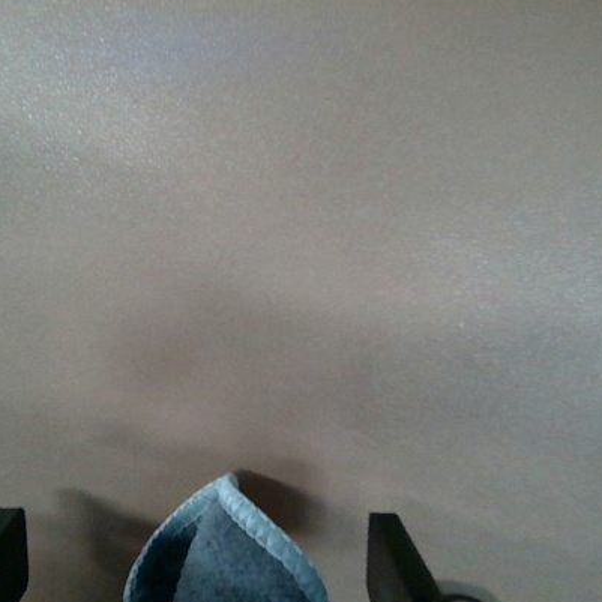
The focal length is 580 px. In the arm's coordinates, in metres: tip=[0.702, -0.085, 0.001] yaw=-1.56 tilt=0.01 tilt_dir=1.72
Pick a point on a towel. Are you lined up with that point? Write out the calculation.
Towel: pixel (231, 598)
Spot straight below the gripper: (202, 526)
Gap right in the picture ≈ 0.008 m
Gap up in the picture ≈ -0.002 m
Picture right, in the arm's axes = (cos(yaw), sin(yaw)) = (cos(-1.56), sin(-1.56)) = (0.011, -1.000)
Picture up, in the arm's axes = (-sin(yaw), cos(yaw)) = (1.000, 0.011)
Move = gap right × picture right + gap up × picture up = 0.008 × (0.011, -1.000) + (-0.002) × (1.000, 0.011) = (-0.002, -0.008) m
Goal = tip + move = (0.702, -0.085) + (-0.002, -0.008) = (0.700, -0.093) m
Length of the move = √((-0.002)² + (-0.008)²) = 0.008 m
Lined up (within 0.02 m)? 0.008 < 0.02, so yes
